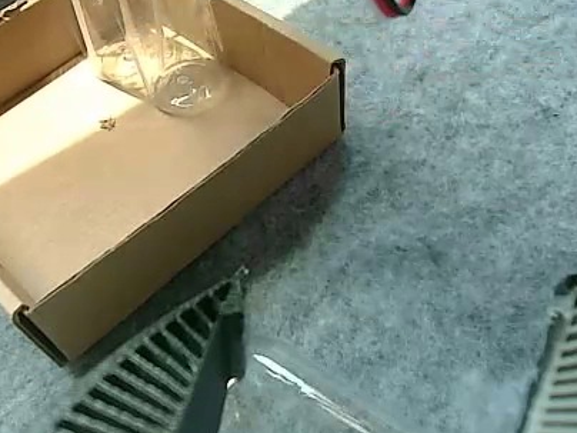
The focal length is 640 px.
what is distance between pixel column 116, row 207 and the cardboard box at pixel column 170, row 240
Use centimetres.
5.4 centimetres
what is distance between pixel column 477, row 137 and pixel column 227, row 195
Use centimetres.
10.9 centimetres
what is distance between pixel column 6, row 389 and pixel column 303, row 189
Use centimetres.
13.6 centimetres
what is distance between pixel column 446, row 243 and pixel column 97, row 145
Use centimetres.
16.3 centimetres
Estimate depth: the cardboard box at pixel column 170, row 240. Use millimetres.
232 millimetres
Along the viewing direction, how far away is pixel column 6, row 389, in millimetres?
234 millimetres
